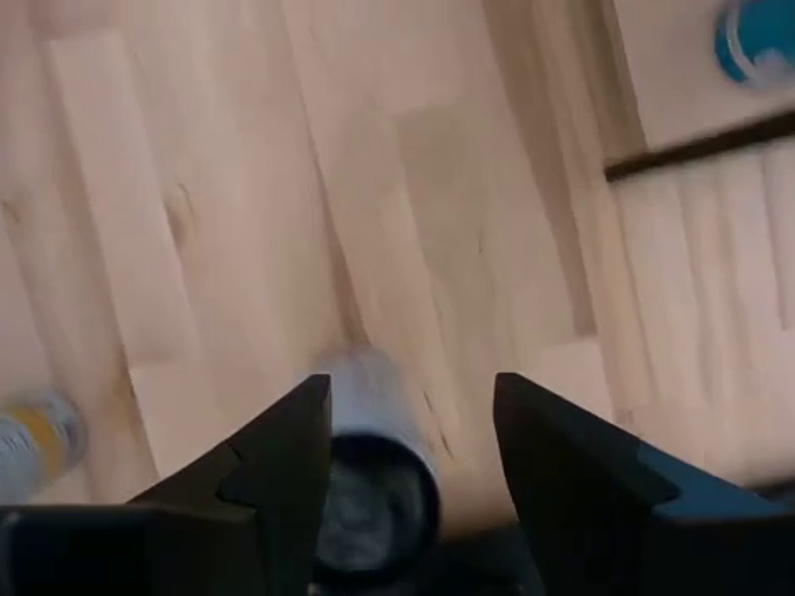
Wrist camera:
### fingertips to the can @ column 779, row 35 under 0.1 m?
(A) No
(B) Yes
(A) No

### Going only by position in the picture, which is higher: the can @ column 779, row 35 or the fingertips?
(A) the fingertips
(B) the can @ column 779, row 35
(B) the can @ column 779, row 35

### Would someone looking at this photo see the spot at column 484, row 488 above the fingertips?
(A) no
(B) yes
(A) no

